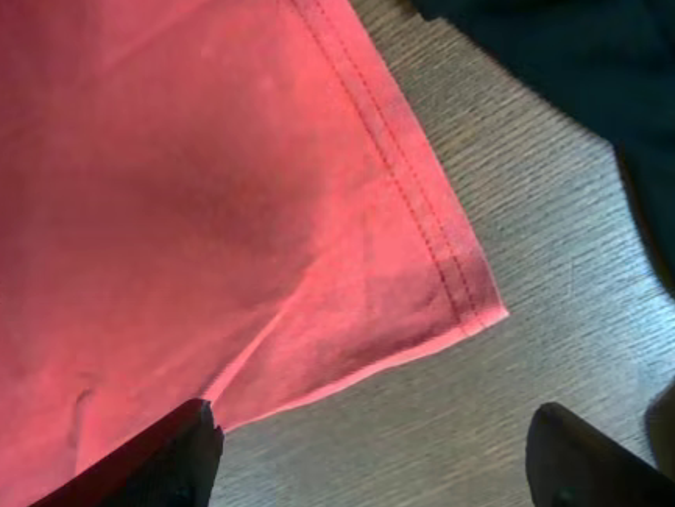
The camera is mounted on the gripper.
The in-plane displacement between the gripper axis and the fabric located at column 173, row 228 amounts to 3 inches to the left and 0 inches up.
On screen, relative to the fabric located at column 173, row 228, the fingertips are lower.
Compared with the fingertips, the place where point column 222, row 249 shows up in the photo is higher.
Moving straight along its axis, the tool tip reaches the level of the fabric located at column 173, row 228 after 4 inches.
